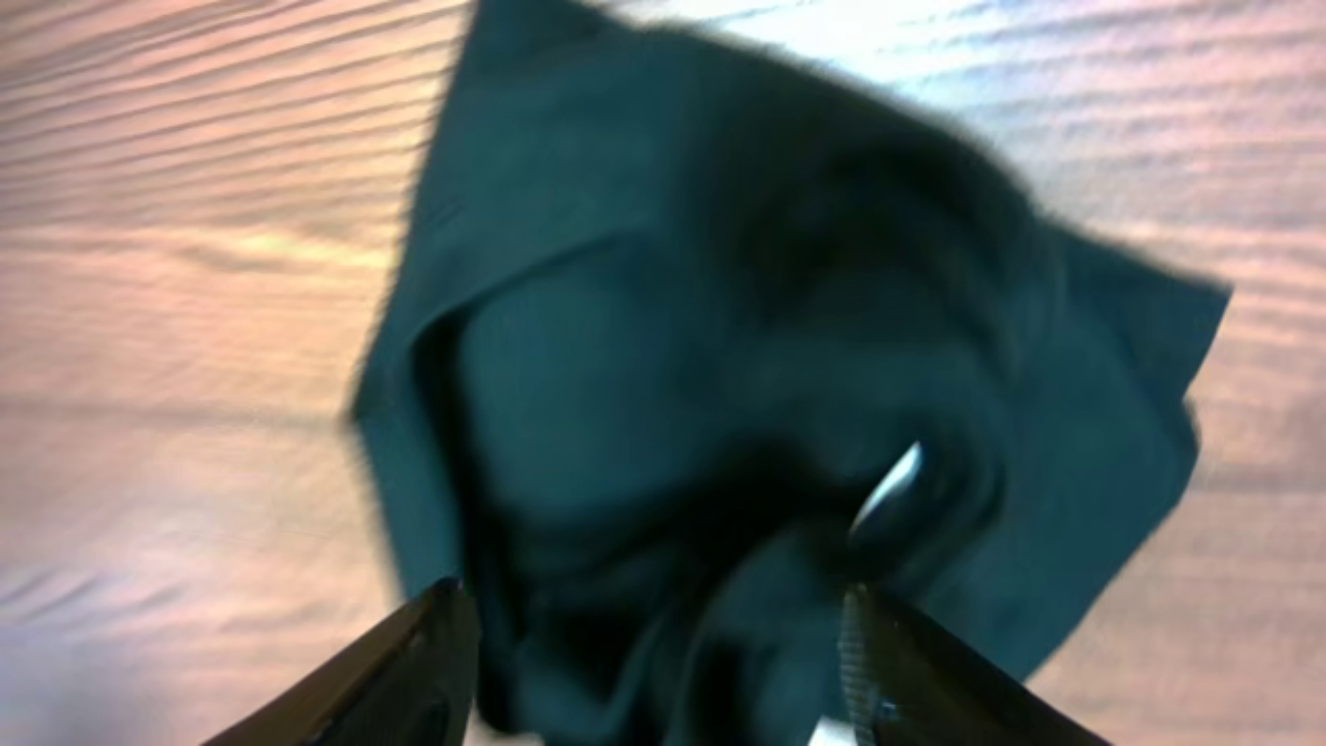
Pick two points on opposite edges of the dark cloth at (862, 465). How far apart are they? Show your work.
Actual size ≈ 26.4 cm
Edge pixels: (384, 315), (1133, 550)
Apparent size = sqrt((1133 - 384)^2 + (550 - 315)^2) = 785 px
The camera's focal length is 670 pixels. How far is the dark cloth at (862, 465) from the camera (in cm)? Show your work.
Depth = focal length * actual size / apparent size = 670 * 26.4 / 785 = 22.5 cm
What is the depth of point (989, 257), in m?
0.195
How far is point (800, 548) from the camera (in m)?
0.229
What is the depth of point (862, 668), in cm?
8.5
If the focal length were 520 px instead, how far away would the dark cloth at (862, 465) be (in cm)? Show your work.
Depth = focal length * actual size / apparent size = 520 * 26.4 / 785 = 17.5 cm
